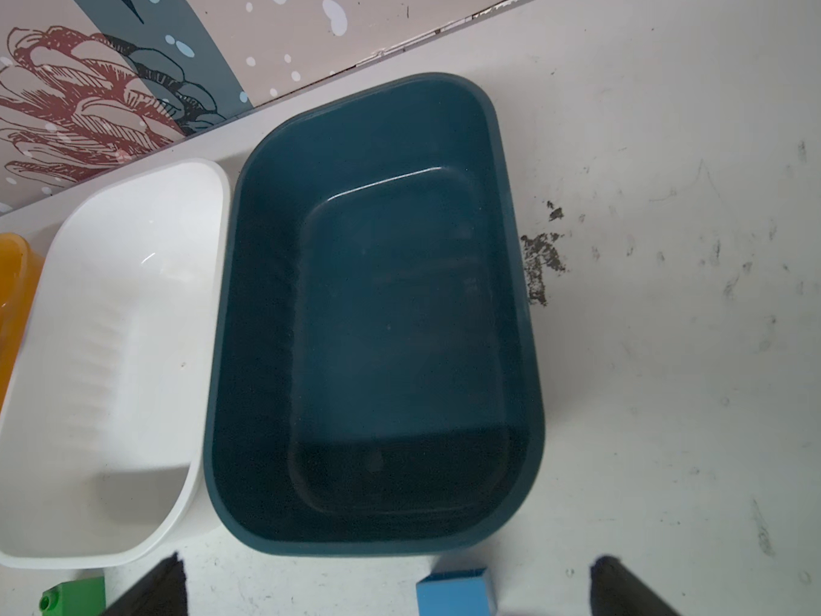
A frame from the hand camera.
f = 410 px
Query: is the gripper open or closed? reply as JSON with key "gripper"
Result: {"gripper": "open"}
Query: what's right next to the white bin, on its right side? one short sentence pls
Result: A dark teal-blue tub is right next to it.
Query: What is the lateral distance, with direction, from the gripper tips to the green brick @ (71,609)? In mm, please. Use signs: + is right.
Result: -195
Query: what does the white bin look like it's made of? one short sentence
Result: It looks like smooth, hard plastic.
Query: how to center the jaws on the small blue brick @ (455,600)? left or right, up or down, how much
In mm, please. Count right and up as positive.
Result: [31, -89]
